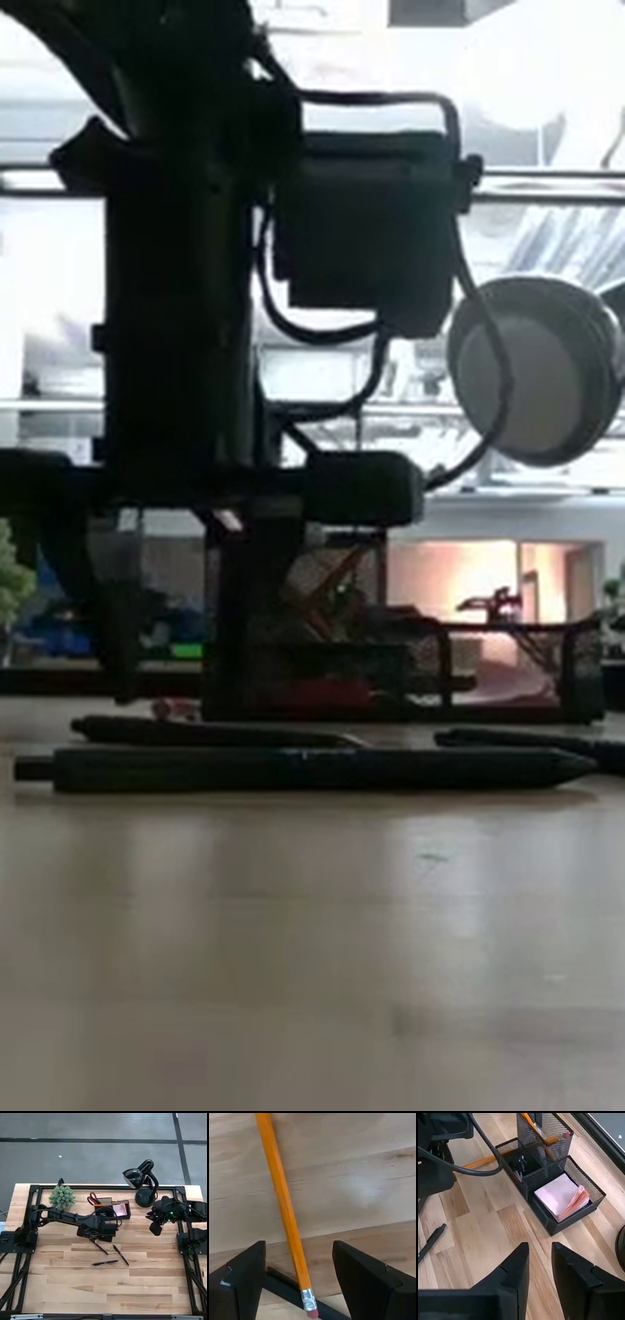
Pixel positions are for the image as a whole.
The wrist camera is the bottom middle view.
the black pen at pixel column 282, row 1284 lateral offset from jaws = Left: 1.3 centimetres
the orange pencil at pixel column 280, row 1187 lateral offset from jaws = Left: 1.4 centimetres
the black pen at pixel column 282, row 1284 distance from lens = 12.2 centimetres
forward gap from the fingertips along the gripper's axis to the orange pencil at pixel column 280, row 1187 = 1.1 centimetres
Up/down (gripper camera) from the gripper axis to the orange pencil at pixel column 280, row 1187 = Up
